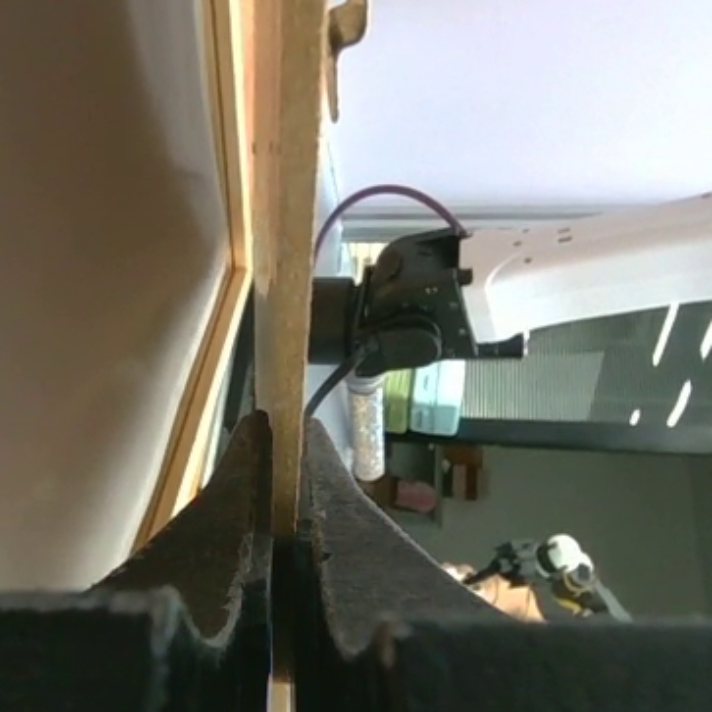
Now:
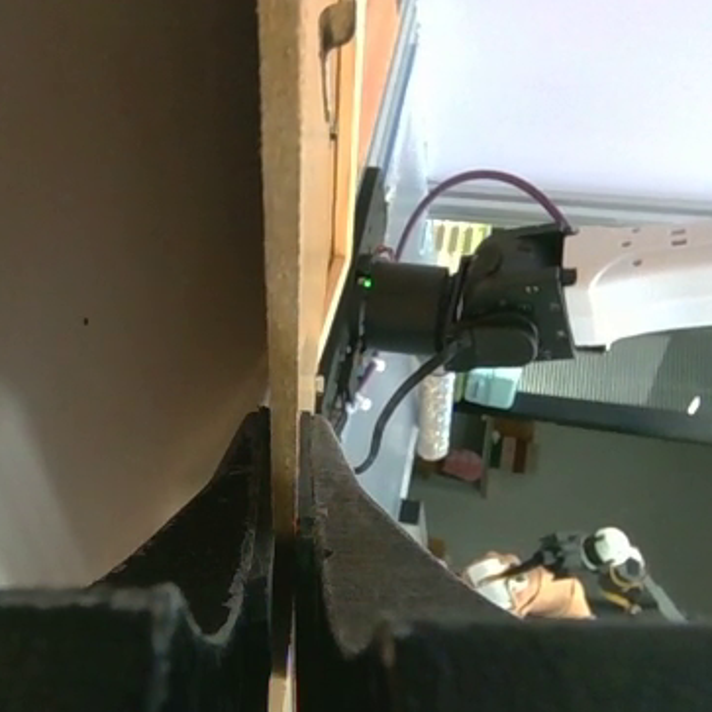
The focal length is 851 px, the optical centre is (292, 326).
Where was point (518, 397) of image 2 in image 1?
[463, 422]
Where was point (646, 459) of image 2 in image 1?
[592, 473]
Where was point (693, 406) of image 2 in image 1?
[634, 418]
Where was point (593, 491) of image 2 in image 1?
[543, 508]
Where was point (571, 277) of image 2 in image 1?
[467, 277]
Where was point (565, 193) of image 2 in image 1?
[464, 208]
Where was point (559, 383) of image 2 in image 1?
[502, 405]
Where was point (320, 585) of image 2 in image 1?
on the gripper
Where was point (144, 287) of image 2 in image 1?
[21, 290]
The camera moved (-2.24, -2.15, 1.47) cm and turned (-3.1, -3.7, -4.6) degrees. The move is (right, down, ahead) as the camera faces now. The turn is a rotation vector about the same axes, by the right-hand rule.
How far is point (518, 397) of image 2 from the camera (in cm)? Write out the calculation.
Match in image 1: (463, 422)
Lens distortion: small
Corrected for the turn = (463, 422) rotated by (3.1, 3.7, 4.6) degrees = (513, 392)
Disparity in x = 513 - 518 = -5 px, too small to triangulate
Depth by eye ≈ 467.1 cm
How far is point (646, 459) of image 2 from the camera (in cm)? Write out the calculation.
Match in image 1: (592, 473)
Lens distortion: small
Corrected for the turn = (592, 473) rotated by (3.1, 3.7, 4.6) degrees = (641, 455)
Disparity in x = 641 - 646 = -5 px, too small to triangulate
Depth by eye ≈ 479.6 cm
